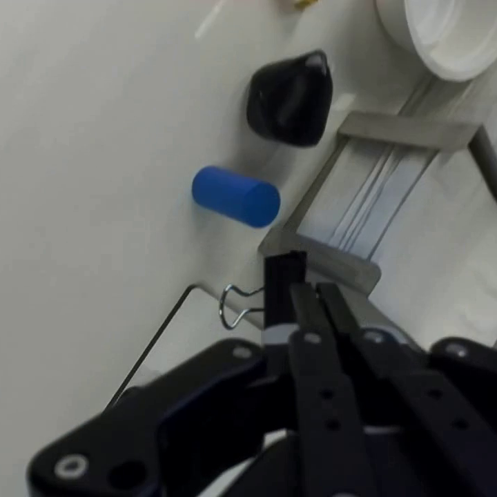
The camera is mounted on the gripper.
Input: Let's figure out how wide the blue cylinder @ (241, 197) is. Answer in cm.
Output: 2.7 cm.
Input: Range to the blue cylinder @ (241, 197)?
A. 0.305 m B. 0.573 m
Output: A
